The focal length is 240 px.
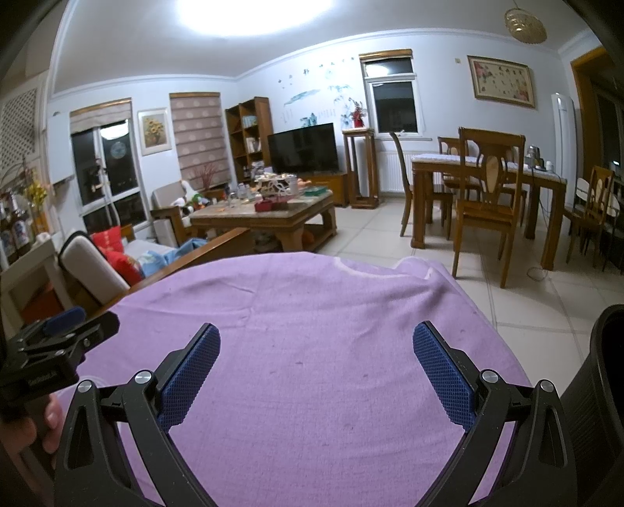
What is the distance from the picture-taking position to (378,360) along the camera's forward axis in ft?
0.588

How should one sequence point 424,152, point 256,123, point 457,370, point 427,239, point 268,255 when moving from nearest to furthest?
point 457,370, point 268,255, point 427,239, point 424,152, point 256,123

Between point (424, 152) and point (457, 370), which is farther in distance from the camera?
point (424, 152)

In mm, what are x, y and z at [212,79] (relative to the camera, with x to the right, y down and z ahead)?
(-1856, -3328, 3150)

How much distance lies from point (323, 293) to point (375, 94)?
3750 mm

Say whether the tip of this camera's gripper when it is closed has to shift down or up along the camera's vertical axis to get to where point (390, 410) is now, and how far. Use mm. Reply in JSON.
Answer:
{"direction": "down", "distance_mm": 66}

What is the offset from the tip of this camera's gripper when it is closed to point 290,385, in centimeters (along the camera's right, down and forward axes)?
(-2.0, 5.9, 4.2)

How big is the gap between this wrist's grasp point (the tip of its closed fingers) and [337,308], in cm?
11.6

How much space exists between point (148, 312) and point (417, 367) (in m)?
0.330

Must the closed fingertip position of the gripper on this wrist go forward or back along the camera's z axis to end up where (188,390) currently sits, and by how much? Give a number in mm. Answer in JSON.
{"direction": "back", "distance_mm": 57}

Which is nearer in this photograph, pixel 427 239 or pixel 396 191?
pixel 427 239

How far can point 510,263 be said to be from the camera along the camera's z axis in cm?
151.9

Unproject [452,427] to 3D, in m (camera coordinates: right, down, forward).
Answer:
(0.094, 0.112, 0.116)

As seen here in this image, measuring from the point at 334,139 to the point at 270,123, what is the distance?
1.391 meters

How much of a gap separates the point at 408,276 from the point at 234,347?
0.204 metres

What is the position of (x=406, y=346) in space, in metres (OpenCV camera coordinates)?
(0.078, 0.071, 0.186)

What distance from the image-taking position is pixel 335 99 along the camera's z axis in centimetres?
310.1

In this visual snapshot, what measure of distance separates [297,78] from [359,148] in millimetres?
1678

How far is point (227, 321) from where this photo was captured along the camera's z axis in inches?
9.79

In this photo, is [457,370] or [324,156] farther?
[324,156]

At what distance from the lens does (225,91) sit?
3472 millimetres

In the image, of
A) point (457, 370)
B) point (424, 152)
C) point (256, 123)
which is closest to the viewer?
point (457, 370)

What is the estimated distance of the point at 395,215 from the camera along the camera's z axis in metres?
2.818

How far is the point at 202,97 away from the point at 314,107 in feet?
6.507

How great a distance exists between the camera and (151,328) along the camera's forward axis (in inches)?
9.68

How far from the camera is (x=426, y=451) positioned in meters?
0.107

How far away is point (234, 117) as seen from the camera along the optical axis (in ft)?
11.995
